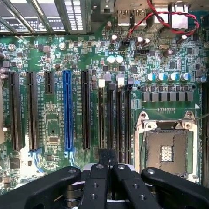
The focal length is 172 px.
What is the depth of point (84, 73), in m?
0.192
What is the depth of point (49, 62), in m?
0.200
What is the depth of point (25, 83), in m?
0.201
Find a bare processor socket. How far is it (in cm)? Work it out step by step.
Pixel: (167, 152)
Edges: (135, 147), (197, 146)
Span in pixels = √((197 − 135)² + (147 − 146)²) = 62 px
Real span ≈ 7.7 cm
Distance = focal length × real span ÷ span in pixels = 172 × 7.7 ÷ 62 = 21.4 cm
